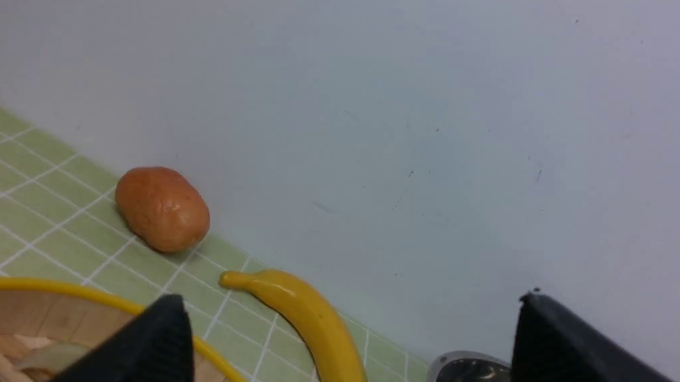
Between the surface at (466, 246) and the surface at (45, 354), the more distant from the lens is the surface at (466, 246).
The segment joining the surface at (183, 67) and the steamer at (12, 301) has a length of 26cm.
The steamer at (12, 301) lies at roughly 29cm from the camera.
Straight-line distance, the surface at (555, 51) to the surface at (512, 132): 7cm.
Between the surface at (512, 1) and the surface at (39, 51), the distance is 38cm.
By my estimate, the surface at (39, 51) is 50cm from the camera.
From the lens, the surface at (183, 67) is about 50cm away.
The surface at (555, 51) is at a depth of 45cm.
